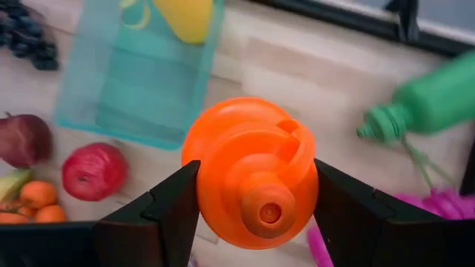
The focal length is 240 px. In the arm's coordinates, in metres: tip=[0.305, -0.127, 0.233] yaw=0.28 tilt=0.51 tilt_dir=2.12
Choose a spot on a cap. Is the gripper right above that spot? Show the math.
Cap: pixel (209, 168)
Where the gripper would land: (259, 174)
Error right in the image ≈ -0.017 m
Error up in the image ≈ 0.003 m
Image right, in the arm's axes = (cos(yaw), sin(yaw)) = (cos(0.28), sin(0.28)) = (0.961, 0.276)
Image up, in the arm's axes = (-sin(yaw), cos(yaw)) = (-0.276, 0.961)
Move = error right × image right + error up × image up = -0.017 × (0.961, 0.276) + 0.003 × (-0.276, 0.961) = (-0.017, -0.002) m
Target = tip + move = (0.305, -0.127) + (-0.017, -0.002) = (0.288, -0.129) m
Length of the move = √((-0.017)² + (-0.002)²) = 0.017 m
Lined up (within 0.02 m)? 0.017 < 0.02, so yes
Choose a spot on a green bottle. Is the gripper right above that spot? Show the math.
Green bottle: pixel (427, 100)
Where the gripper would land: (259, 174)
Error right in the image ≈ 0.182 m
Error up in the image ≈ 0.077 m
Image right, in the arm's axes = (cos(yaw), sin(yaw)) = (cos(0.28), sin(0.28)) = (0.961, 0.276)
Image up, in the arm's axes = (-sin(yaw), cos(yaw)) = (-0.276, 0.961)
Move = error right × image right + error up × image up = 0.182 × (0.961, 0.276) + 0.077 × (-0.276, 0.961) = (0.154, 0.124) m
Target = tip + move = (0.305, -0.127) + (0.154, 0.124) = (0.459, -0.003) m
Length of the move = √(0.154² + 0.124²) = 0.198 m
Lined up (within 0.02 m)? 0.198 ≥ 0.02, so no
